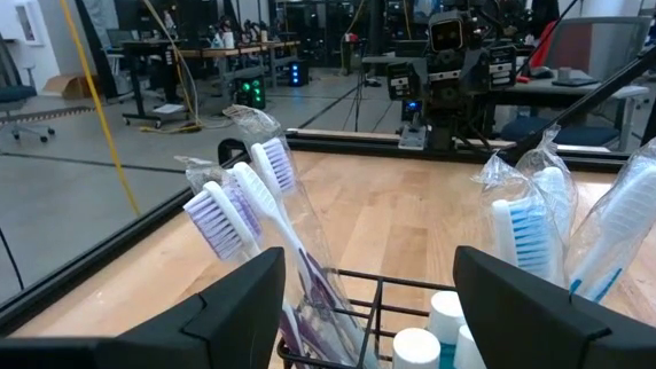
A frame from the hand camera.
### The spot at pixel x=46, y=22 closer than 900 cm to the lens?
yes

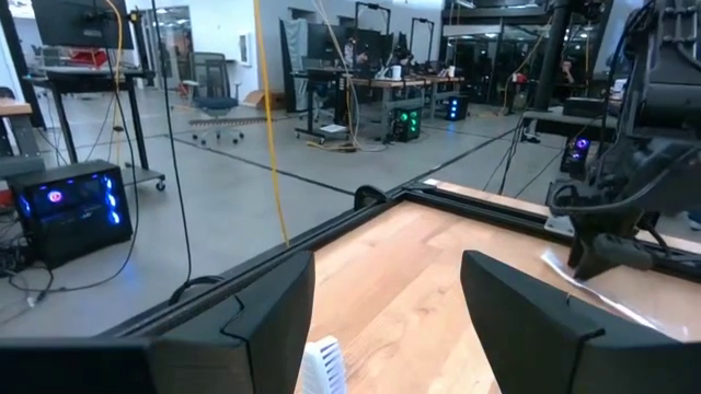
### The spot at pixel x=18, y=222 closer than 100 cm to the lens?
no

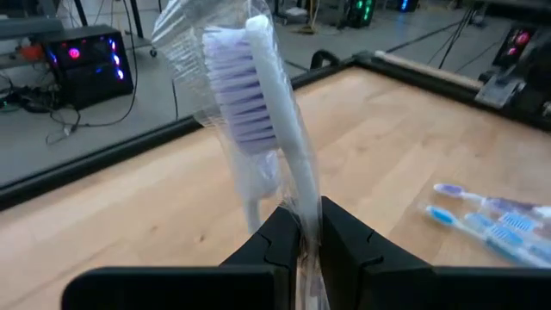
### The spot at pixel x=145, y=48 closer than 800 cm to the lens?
yes

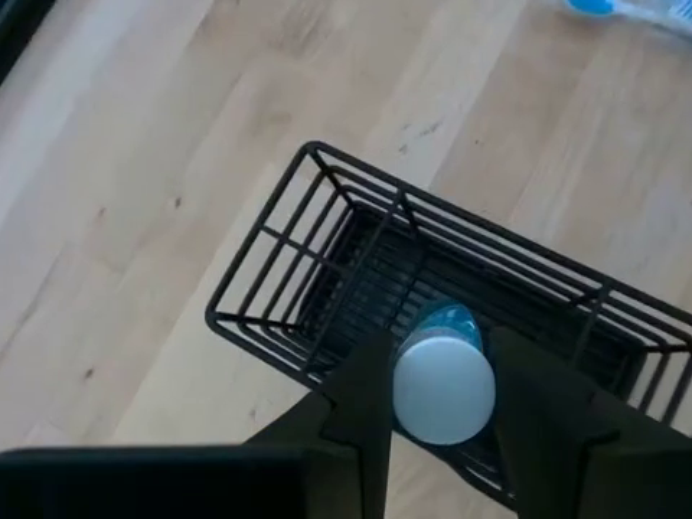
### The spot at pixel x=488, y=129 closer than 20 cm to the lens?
no

